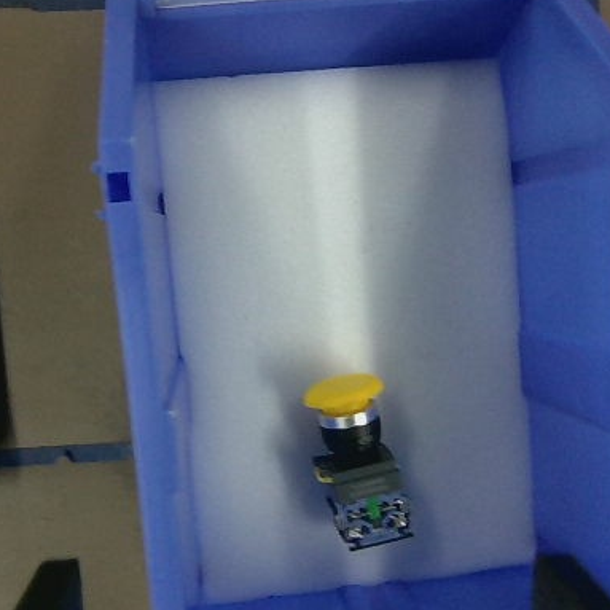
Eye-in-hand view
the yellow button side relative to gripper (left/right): right
